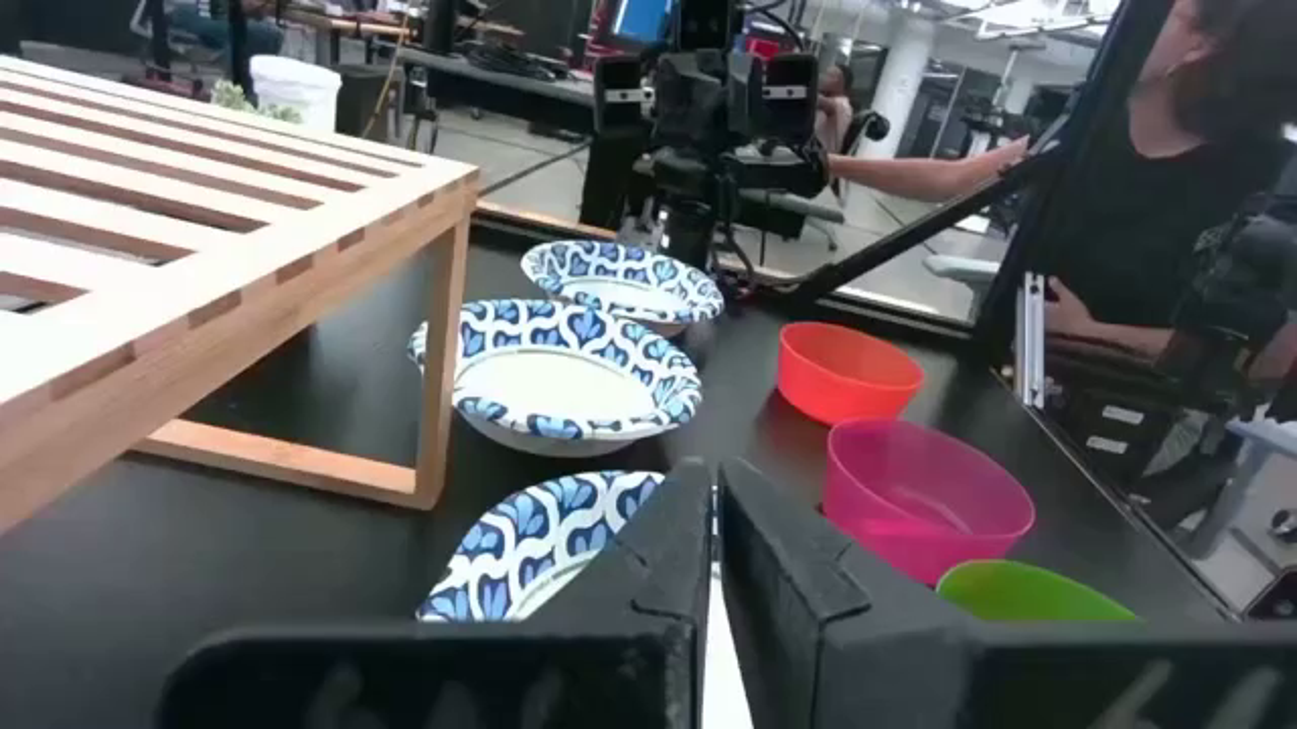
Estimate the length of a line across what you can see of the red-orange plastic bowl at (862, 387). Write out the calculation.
Real span ≈ 10.5 cm
Edge pixels: (779, 357), (909, 400)
Apparent span = √((909 - 779)² + (400 - 357)²) = 137 px
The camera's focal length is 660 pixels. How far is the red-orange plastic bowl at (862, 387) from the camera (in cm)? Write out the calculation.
Distance = focal length × real span / apparent span = 660 × 10.5 / 137 = 50.6 cm
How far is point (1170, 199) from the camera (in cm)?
72.2
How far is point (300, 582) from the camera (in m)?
0.272
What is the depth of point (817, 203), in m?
1.095
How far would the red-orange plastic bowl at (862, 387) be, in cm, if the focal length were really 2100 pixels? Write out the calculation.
Distance = focal length × real span / apparent span = 2100 × 10.5 / 137 = 160.9 cm
